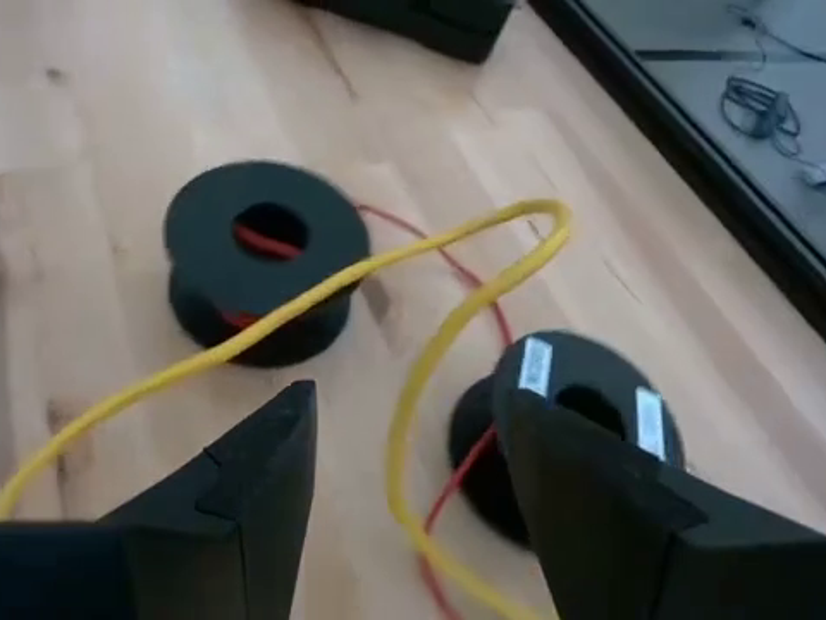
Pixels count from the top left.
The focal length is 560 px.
<question>Distance and direction, both horizontal and vertical, from the gripper's aim to the black spool @ column 262, row 197 in millimetres? Answer in JSON. Use signs: + is left and up.</question>
<answer>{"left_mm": 45, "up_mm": 26}</answer>
<question>What's the along-axis gap between the gripper tips and the black spool @ column 262, row 197 in millimetres? Answer in JSON.</question>
<answer>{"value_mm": 95}</answer>
